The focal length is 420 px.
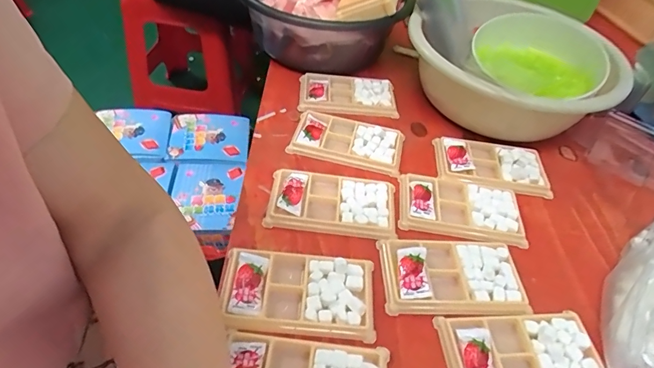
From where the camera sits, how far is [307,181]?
460 mm

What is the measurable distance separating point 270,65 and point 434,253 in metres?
0.378

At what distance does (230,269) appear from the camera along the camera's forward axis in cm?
38.2

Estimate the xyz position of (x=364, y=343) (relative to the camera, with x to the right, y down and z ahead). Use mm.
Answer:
(32, 136, 354)

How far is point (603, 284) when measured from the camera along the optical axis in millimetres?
418

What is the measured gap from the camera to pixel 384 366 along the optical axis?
0.337 meters

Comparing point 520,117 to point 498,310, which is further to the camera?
point 520,117

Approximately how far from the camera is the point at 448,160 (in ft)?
1.673

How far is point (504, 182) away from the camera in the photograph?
49.5 centimetres

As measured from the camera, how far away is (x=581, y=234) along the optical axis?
0.469 meters

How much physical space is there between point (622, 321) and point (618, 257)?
92 mm

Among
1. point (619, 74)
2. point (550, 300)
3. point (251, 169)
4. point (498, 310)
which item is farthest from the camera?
point (619, 74)

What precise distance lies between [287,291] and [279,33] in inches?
14.68

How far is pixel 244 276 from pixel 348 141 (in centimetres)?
22.3

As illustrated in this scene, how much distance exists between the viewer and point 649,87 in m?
0.630

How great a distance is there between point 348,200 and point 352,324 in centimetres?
14.3

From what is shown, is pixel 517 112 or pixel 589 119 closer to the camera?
pixel 517 112

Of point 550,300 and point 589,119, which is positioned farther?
point 589,119

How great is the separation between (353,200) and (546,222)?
217 millimetres

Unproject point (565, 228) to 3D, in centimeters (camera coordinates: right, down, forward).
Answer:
(27.2, 5.1, 47.4)

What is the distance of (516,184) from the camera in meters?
0.496

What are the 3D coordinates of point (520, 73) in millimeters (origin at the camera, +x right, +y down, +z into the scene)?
(293, -167, 628)

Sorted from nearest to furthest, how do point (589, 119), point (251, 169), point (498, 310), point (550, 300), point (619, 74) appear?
point (498, 310) → point (550, 300) → point (251, 169) → point (619, 74) → point (589, 119)
